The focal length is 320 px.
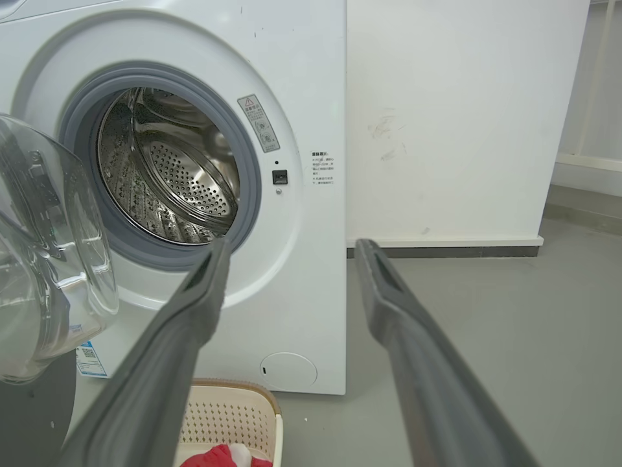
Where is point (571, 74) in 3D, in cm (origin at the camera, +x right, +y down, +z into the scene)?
(72.0, -43.9, 90.2)

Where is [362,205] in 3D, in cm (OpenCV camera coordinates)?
(17.0, -9.4, 109.3)

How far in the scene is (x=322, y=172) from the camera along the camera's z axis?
452 mm

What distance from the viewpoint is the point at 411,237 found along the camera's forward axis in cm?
113.2

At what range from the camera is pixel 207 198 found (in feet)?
2.94

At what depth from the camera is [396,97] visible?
951 millimetres

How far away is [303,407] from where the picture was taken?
66.8 cm

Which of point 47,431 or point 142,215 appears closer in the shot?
point 47,431

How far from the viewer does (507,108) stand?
0.95m

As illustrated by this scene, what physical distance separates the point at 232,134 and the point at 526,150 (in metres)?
0.94

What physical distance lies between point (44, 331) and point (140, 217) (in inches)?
18.83

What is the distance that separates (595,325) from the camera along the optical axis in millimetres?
837

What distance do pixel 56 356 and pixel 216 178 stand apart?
0.65 metres

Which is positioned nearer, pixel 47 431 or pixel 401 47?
pixel 47 431

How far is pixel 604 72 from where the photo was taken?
1.25m

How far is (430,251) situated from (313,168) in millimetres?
824
